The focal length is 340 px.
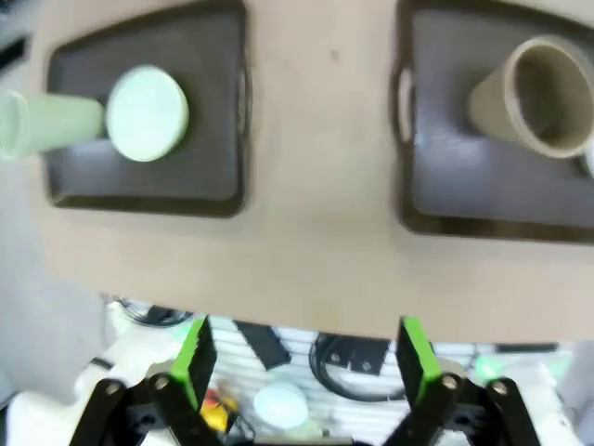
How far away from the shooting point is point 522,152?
1.090 ft

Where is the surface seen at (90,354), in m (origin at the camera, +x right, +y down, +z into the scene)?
(-1.437, 0.861, 1.917)

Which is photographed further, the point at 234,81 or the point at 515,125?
the point at 234,81

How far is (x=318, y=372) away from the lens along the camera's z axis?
0.635 m

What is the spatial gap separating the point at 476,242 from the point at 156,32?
510mm

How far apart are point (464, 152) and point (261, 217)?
26.2cm

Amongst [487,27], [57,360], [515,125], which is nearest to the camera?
[515,125]

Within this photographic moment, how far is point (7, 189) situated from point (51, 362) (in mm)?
1457

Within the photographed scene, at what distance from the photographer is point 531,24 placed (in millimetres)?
282

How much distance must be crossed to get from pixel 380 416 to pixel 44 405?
671 mm

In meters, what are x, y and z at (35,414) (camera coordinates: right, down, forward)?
(-0.434, 0.306, 0.371)

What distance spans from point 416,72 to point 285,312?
351 millimetres

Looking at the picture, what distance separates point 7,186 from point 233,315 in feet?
7.693

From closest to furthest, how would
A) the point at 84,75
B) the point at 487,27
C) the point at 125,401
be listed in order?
the point at 125,401, the point at 487,27, the point at 84,75

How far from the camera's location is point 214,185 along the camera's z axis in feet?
1.404

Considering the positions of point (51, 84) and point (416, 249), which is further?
point (51, 84)

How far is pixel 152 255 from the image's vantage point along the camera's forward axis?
19.05 inches

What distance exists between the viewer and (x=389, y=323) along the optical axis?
0.429 meters

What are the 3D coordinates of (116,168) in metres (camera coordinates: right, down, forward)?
(-0.274, -0.093, 0.454)

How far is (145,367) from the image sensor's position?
0.587 m

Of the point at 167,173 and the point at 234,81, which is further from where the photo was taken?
the point at 167,173

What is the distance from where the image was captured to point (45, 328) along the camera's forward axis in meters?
1.998

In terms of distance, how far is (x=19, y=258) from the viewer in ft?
6.124
